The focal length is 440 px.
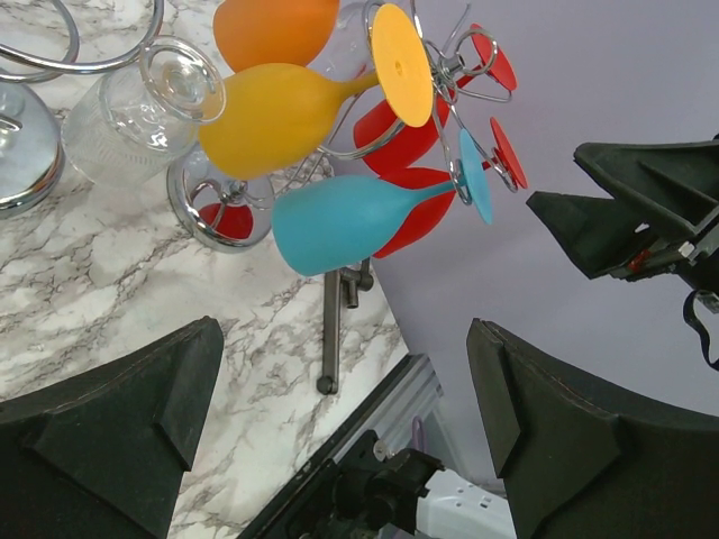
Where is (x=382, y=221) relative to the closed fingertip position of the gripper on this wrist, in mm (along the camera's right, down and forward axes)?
(22, -62, 211)

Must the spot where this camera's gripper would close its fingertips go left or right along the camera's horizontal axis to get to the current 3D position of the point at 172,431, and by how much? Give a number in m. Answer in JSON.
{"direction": "left", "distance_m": 0.043}

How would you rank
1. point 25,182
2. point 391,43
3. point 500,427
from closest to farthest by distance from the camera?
point 500,427 → point 391,43 → point 25,182

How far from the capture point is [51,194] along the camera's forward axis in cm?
41.4

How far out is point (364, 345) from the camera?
71.3cm

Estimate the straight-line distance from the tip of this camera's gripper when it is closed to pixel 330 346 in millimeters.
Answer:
493

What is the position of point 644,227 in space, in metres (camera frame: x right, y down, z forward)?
(0.219, -0.037, 0.340)

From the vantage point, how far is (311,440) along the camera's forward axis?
23.17 inches

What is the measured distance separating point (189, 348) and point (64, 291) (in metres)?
0.362

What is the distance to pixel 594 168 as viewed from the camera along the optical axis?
0.265 meters

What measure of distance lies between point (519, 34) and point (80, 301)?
0.601m

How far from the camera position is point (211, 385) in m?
0.144

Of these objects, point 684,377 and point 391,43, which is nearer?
point 391,43

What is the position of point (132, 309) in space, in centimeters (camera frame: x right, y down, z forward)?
(-23.7, 3.5, 44.8)

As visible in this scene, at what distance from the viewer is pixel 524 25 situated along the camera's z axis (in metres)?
0.562

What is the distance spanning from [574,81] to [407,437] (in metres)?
0.586

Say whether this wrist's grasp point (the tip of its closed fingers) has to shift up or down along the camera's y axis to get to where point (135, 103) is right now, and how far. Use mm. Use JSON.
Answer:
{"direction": "up", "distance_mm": 124}

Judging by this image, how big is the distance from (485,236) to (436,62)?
1.158ft

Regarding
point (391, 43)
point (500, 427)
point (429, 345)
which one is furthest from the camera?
point (429, 345)

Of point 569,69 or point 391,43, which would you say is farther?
point 569,69

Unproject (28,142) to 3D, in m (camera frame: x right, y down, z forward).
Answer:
(-0.301, -0.119, 0.391)

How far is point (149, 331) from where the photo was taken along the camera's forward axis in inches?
17.99

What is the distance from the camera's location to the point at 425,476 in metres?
0.514

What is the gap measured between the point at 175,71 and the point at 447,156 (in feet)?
0.597

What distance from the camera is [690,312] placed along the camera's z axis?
308 millimetres

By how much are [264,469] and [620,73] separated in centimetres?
63.8

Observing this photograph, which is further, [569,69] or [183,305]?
[569,69]
